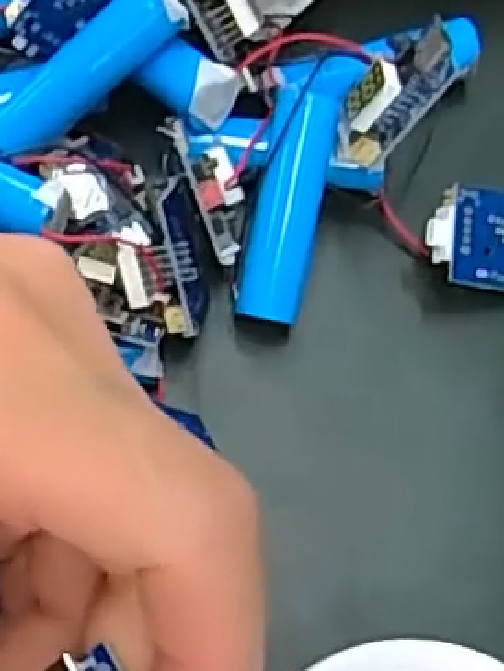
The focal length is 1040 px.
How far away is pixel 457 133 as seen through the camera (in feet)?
0.86

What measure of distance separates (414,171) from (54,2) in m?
0.09

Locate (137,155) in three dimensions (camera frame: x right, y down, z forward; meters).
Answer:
(-0.027, -0.041, 0.242)

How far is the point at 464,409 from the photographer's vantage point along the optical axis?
0.24m

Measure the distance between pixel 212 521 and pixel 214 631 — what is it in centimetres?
1.6

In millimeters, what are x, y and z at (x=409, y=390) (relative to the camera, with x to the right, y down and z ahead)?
(36, 13, 241)

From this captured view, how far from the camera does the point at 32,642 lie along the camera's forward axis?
0.17 metres

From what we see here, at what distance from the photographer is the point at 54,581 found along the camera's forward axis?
0.17 metres

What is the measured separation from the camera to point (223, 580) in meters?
0.13

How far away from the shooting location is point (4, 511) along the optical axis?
131 mm

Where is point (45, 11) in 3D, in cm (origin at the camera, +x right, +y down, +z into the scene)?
(-4.5, -6.9, 22.6)

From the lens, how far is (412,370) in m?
0.24

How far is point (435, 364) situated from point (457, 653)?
0.298 ft

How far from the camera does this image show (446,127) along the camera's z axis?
26.3 centimetres

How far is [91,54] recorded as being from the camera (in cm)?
23.4
